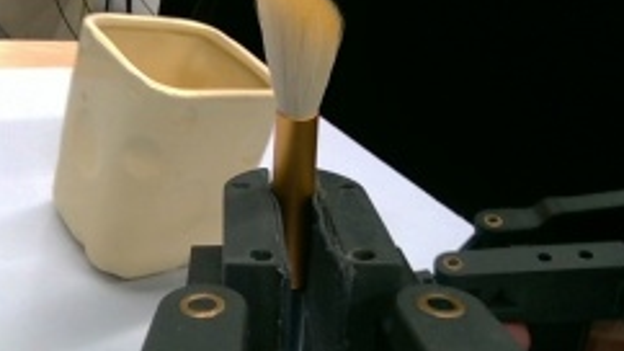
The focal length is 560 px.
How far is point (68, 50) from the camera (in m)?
0.53
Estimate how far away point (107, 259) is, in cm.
26.3
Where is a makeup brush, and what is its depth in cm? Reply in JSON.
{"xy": [297, 11], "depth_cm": 8.6}
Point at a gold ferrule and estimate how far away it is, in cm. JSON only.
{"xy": [295, 130], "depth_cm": 9.3}
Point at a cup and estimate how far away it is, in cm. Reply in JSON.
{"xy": [168, 109], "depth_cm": 22.0}
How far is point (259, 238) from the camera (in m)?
0.08
